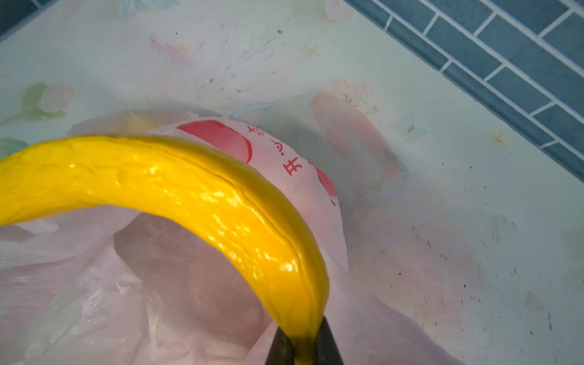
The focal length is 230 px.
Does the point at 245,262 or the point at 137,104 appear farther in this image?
the point at 137,104

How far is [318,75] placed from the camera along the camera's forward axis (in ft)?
1.227

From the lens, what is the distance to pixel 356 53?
0.393 m

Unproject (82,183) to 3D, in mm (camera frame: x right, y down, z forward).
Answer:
(-65, 1, 73)

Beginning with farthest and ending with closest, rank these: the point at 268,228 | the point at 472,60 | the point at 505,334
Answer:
1. the point at 472,60
2. the point at 505,334
3. the point at 268,228

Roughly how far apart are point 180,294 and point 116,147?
25.4 cm

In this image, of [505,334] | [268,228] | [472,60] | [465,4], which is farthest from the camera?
[472,60]

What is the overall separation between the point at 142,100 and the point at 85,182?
321mm

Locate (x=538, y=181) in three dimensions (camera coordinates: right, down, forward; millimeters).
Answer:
(406, -1, 358)

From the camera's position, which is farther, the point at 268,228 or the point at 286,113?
the point at 286,113

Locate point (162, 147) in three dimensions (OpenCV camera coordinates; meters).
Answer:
(-0.038, -0.009, 0.070)

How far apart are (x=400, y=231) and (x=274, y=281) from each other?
29.5 cm

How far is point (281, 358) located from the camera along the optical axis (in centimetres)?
6.7

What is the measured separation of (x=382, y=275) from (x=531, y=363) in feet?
0.770

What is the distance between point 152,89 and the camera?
1.127 feet

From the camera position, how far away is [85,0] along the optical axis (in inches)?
14.71

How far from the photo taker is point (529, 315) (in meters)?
0.298

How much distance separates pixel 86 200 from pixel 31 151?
0.022m

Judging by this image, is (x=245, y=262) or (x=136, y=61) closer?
(x=245, y=262)

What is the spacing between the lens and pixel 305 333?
0.236 feet

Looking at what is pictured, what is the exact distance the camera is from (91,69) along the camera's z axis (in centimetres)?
34.4

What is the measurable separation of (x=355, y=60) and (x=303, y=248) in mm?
395

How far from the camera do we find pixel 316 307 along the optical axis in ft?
0.226
